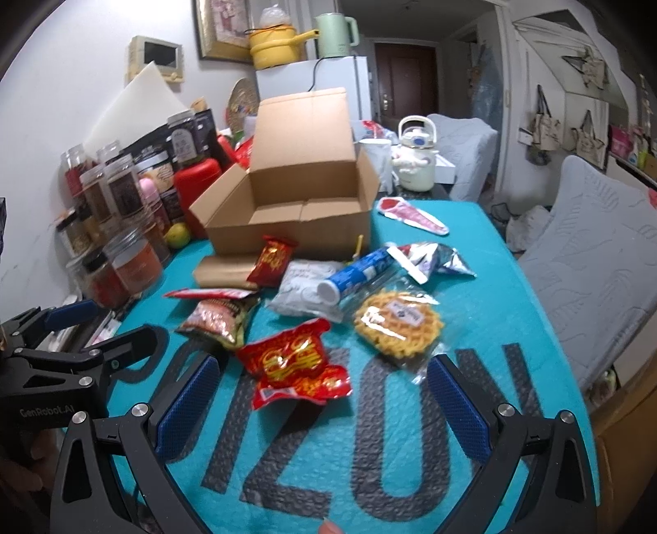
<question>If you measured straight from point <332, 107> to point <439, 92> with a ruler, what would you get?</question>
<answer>~346.4 cm</answer>
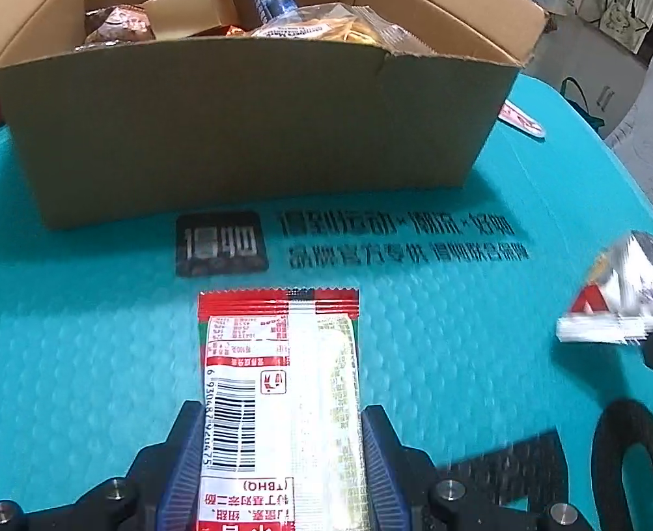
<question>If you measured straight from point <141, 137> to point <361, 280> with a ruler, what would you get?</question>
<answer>~10.5 cm</answer>
